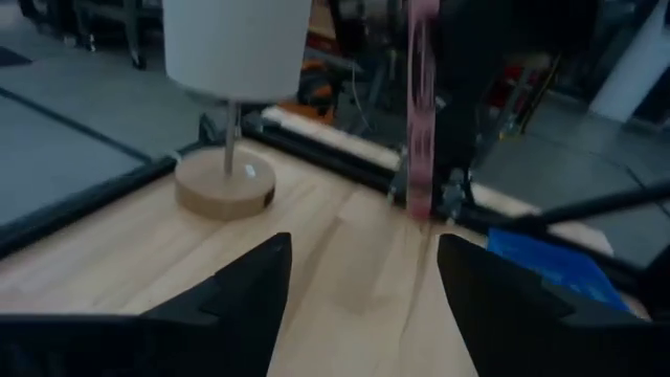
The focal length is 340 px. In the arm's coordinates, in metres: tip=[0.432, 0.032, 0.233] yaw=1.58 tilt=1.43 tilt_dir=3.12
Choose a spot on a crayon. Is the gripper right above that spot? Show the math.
Crayon: pixel (421, 115)
Spot straight below the gripper: below the picture
Offset right in the picture: about 0.004 m
Offset up in the picture: about 0.013 m
Picture right, in the arm's axes = (cos(yaw), sin(yaw)) = (cos(1.58), sin(1.58)) = (-0.009, 1.000)
Picture up, in the arm's axes = (-sin(yaw), cos(yaw)) = (-1.000, -0.009)
Move = offset right * picture right + offset up * picture up = 0.004 * (-0.009, 1.000) + 0.013 * (-1.000, -0.009) = (-0.013, 0.004) m
Target = tip + move = (0.432, 0.032) + (-0.013, 0.004) = (0.419, 0.036) m
Length of the move = sqrt((-0.013)^2 + 0.004^2) = 0.014 m
Lined up (within 0.02 m)? 0.014 < 0.02, so yes
